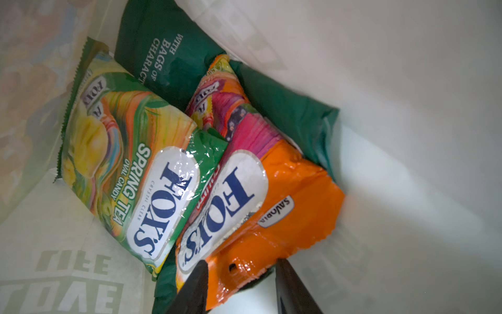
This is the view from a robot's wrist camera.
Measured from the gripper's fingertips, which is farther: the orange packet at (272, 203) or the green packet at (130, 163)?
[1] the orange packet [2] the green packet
[2]
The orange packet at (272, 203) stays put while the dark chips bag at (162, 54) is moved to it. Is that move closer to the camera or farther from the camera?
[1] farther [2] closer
[2]
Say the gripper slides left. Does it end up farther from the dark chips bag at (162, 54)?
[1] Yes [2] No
[2]
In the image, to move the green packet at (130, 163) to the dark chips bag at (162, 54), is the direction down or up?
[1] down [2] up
[2]
